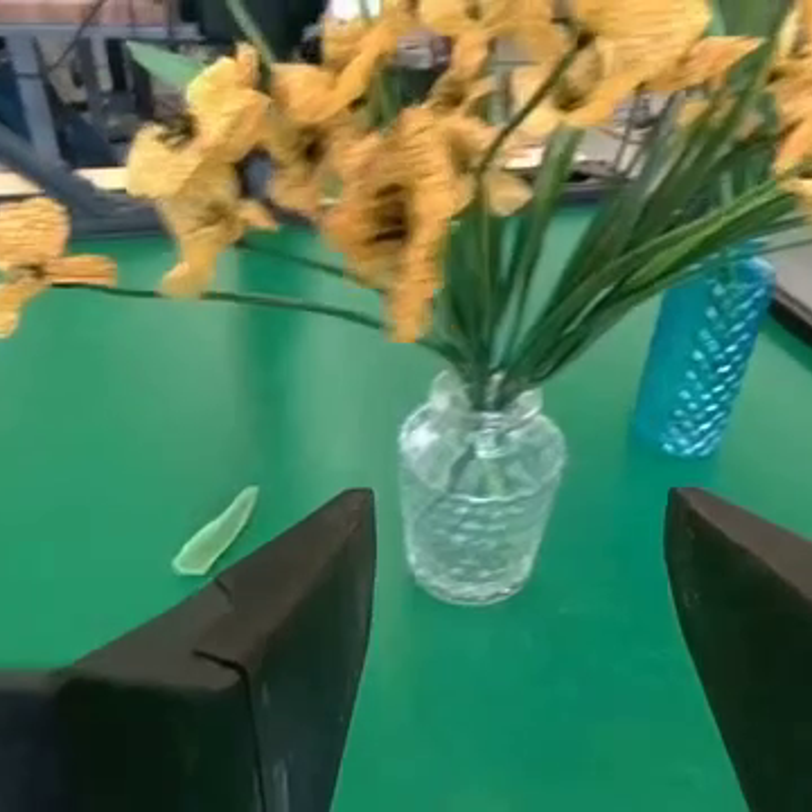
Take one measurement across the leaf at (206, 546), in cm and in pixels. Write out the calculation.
Actual size ~ 5.7 cm
Edges: (179, 574), (256, 498)
Apparent size = sqrt((256 - 179)**2 + (574 - 498)**2) = 108 px
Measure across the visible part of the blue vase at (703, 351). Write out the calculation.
Actual size ~ 5.1 cm
Edges: (655, 335), (745, 365)
Apparent size = sqrt((745 - 655)**2 + (365 - 335)**2) = 95 px
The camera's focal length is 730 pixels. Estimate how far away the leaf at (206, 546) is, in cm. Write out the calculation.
Distance from the camera = focal length * actual size / apparent size = 730 * 5.7 / 108 = 38.5 cm
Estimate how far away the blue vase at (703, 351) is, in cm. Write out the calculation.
Distance from the camera = focal length * actual size / apparent size = 730 * 5.1 / 95 = 39.2 cm
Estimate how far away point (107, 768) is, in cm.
3.8
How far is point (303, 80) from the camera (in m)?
0.174
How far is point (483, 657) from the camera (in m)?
0.326
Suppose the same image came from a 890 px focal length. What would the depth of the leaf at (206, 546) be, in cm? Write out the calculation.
Distance from the camera = focal length * actual size / apparent size = 890 * 5.7 / 108 = 47.0 cm
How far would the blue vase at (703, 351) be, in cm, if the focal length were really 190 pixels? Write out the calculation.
Distance from the camera = focal length * actual size / apparent size = 190 * 5.1 / 95 = 10.2 cm
